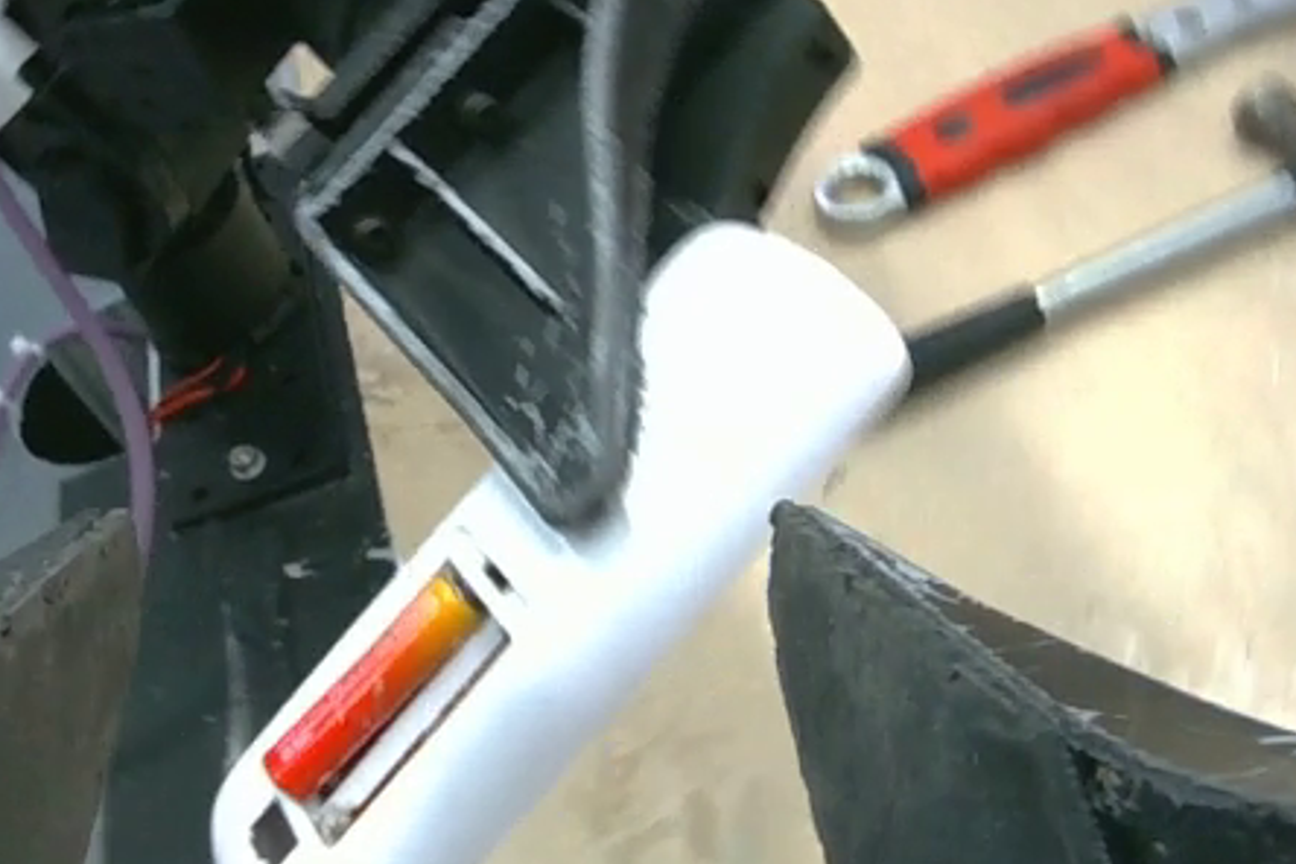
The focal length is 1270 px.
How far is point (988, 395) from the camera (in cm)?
39.2
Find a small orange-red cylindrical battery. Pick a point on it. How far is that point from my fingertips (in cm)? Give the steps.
Where the fingertips would meet: at (447, 540), depth: about 14.8 cm
Small orange-red cylindrical battery: at (436, 626), depth: about 19.8 cm
Forward = object depth - fingertip depth = 19.8 - 14.8 = 5.0 cm
Right of the fingertips: about -0.2 cm
Down from the fingertips: about 2.2 cm
Straight-line distance = sqrt(forward^2 + right^2 + down^2) = sqrt(5.0^2 + (-0.2)^2 + 2.2^2) = 5.5 cm
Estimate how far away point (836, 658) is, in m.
0.120
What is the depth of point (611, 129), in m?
0.210
